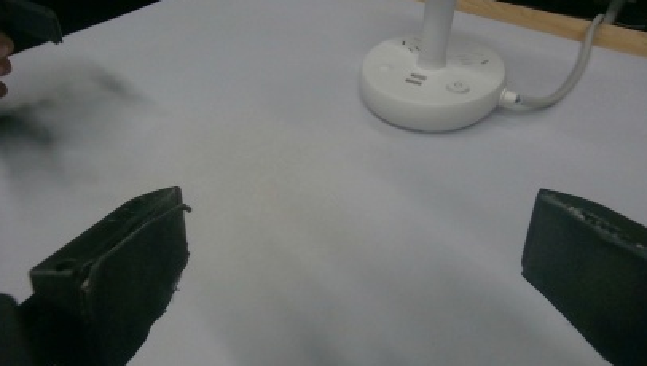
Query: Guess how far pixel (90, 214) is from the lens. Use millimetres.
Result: 248 millimetres.
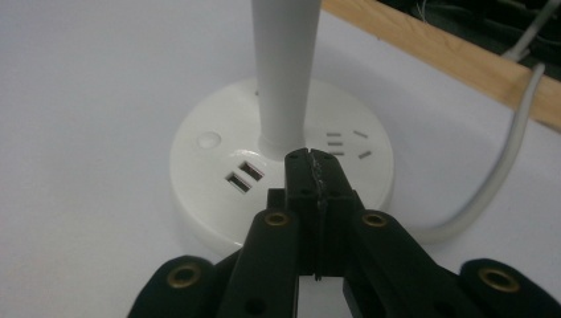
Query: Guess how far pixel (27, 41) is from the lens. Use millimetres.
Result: 251 millimetres.
